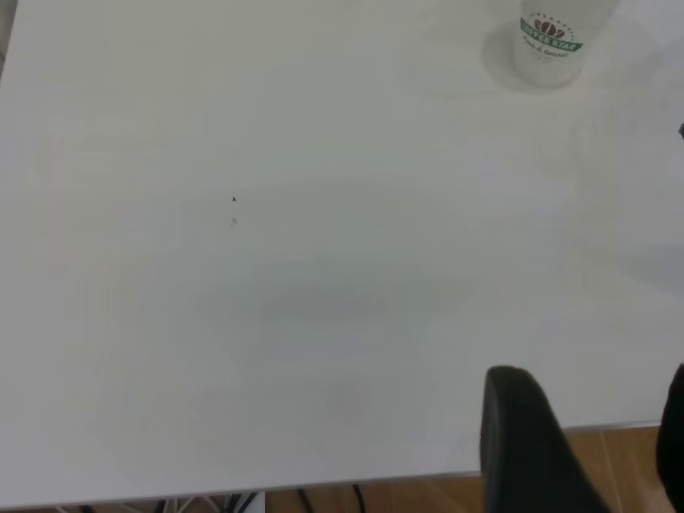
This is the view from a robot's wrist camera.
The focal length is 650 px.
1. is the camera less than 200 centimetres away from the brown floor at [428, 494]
Yes
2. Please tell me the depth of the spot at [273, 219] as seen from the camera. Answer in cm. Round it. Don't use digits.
Fifty-five centimetres
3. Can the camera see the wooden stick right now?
No
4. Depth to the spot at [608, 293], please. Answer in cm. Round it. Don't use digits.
Fifty-one centimetres
